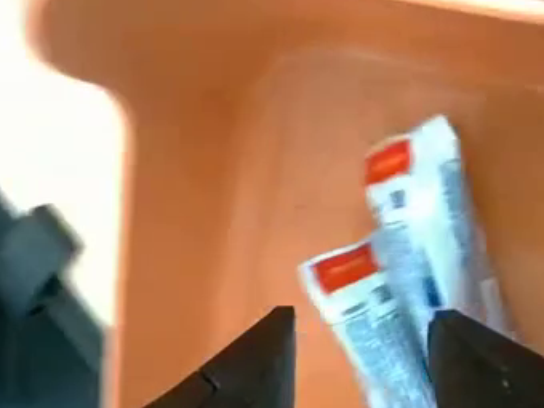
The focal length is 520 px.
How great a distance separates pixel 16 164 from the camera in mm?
241

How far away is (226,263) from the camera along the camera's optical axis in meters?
0.18

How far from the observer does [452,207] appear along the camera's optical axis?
0.450 ft

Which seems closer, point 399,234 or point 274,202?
point 399,234

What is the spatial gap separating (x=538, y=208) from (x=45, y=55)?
0.419 feet

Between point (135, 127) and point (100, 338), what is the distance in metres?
0.14

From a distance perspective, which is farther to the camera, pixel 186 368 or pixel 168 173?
pixel 186 368

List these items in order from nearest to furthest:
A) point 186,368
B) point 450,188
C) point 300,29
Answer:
point 450,188 < point 300,29 < point 186,368

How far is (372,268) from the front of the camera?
0.492 feet

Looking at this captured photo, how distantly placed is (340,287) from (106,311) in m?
0.13

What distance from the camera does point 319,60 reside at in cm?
16.1

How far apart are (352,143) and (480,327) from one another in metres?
0.08

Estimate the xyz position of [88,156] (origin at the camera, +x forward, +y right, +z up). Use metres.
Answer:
(0.219, -0.074, 0.019)

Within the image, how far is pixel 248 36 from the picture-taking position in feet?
0.49

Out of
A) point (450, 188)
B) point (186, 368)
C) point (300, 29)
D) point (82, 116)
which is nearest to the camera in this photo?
point (450, 188)

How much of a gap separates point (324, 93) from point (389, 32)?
0.03 meters

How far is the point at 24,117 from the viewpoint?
0.23m

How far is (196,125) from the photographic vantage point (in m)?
0.16

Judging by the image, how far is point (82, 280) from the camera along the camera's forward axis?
238 millimetres

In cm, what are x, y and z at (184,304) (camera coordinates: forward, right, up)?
(17.0, -2.8, -3.3)

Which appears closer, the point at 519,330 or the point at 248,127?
the point at 519,330

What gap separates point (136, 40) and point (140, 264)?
0.199 ft

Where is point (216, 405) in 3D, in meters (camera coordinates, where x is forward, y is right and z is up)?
(0.063, -0.007, -0.025)
